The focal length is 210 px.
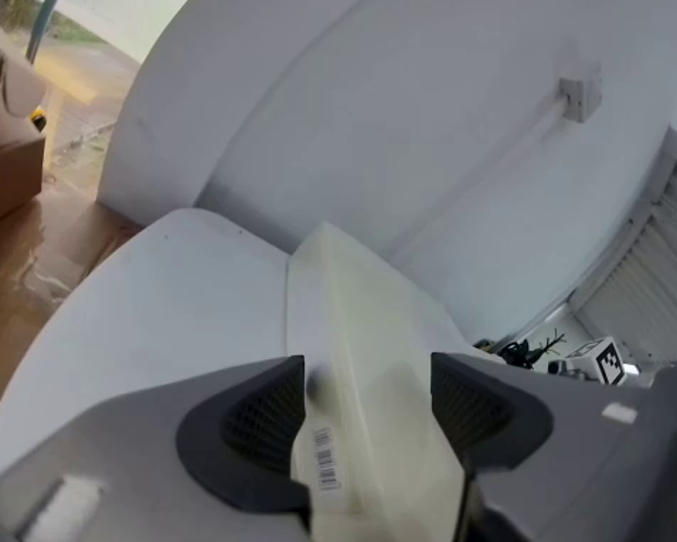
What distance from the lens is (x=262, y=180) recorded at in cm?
20.4

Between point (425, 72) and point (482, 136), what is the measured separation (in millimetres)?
120

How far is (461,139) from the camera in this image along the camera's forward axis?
0.207 metres

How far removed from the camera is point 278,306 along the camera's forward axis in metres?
0.181

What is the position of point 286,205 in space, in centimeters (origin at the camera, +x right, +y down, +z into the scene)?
(-5.8, -7.1, 23.1)

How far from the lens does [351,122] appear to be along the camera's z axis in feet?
0.587

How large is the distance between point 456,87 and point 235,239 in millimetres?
279

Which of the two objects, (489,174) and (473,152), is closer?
(473,152)

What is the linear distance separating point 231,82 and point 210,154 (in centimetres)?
6.4

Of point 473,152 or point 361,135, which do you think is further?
point 473,152

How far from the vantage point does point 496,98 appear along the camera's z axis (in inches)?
6.64

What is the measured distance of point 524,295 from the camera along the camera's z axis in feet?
2.182

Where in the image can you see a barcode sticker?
(322,460)

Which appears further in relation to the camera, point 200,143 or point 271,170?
point 271,170

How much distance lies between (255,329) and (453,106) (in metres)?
0.292

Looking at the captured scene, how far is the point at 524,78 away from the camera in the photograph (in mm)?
146

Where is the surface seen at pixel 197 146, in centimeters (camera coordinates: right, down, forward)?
(-12.1, -10.0, 15.0)

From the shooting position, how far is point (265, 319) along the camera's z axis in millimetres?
164
